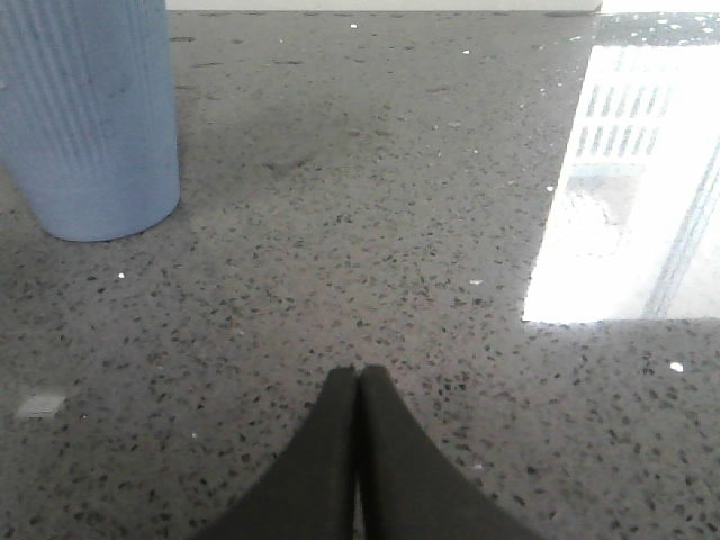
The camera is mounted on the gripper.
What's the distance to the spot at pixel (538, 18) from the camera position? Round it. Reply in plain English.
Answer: About 49 cm.
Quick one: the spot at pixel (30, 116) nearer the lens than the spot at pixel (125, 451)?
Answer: no
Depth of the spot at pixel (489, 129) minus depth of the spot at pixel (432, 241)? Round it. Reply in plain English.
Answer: The spot at pixel (489, 129) sits 9 cm further back.
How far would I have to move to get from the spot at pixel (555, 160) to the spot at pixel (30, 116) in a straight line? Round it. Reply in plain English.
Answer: 23 cm
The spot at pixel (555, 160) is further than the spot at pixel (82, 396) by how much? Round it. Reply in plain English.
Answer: Just about 12 cm.
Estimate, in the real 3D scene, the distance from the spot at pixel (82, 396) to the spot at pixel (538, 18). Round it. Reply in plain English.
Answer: The distance is about 48 cm.
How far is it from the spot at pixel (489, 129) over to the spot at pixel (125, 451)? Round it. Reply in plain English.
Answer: Best guess: 24 cm.
